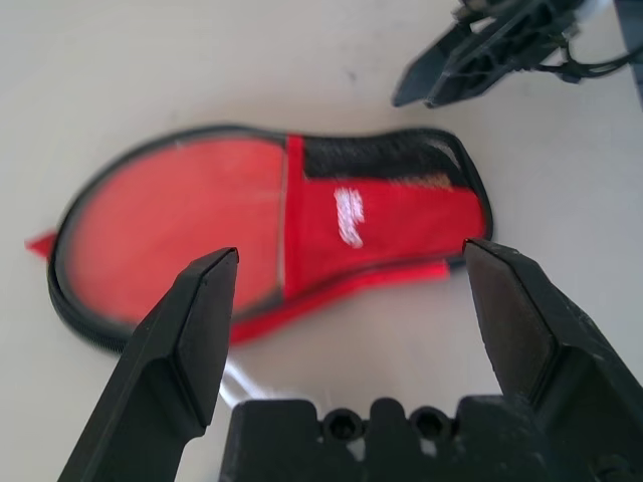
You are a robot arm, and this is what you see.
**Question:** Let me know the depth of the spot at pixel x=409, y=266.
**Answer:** About 24.1 cm

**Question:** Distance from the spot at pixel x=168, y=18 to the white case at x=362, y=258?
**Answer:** Not in the image

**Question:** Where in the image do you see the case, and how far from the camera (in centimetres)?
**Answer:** x=271, y=226, 27.1 cm

